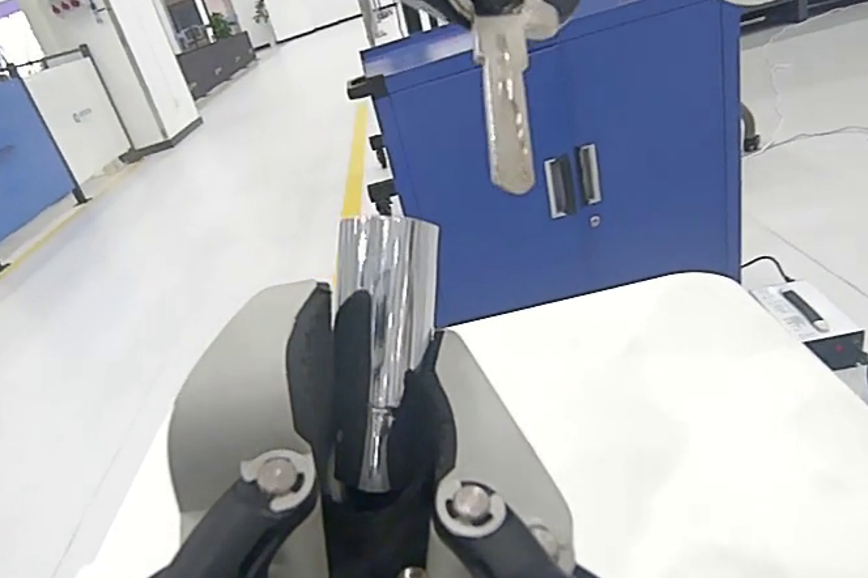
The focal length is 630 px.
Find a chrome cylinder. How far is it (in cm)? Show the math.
Pixel: (384, 258)
Opposite edges: (378, 491), (389, 215)
Span in pixels = √((389 - 378)² + (491 - 215)²) = 276 px
Physical span ≈ 5.0 cm
Depth = focal length × physical span / span in pixels = 630 × 5.0 / 276 = 11.4 cm
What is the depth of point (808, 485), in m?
0.384
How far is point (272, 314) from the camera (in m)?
0.111
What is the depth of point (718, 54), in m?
1.016
